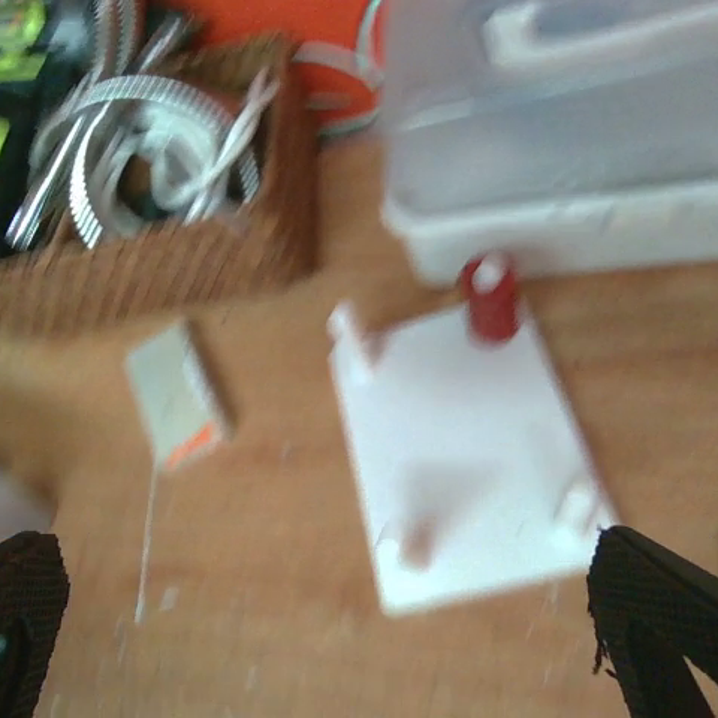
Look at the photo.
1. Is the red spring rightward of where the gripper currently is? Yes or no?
yes
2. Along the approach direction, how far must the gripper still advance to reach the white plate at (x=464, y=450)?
0.190 metres
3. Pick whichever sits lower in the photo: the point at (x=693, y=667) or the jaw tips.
the point at (x=693, y=667)
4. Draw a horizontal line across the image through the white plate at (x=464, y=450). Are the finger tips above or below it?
below
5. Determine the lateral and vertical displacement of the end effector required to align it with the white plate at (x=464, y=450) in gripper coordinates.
right by 0.073 metres, down by 0.116 metres
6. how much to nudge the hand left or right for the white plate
right by 0.073 metres
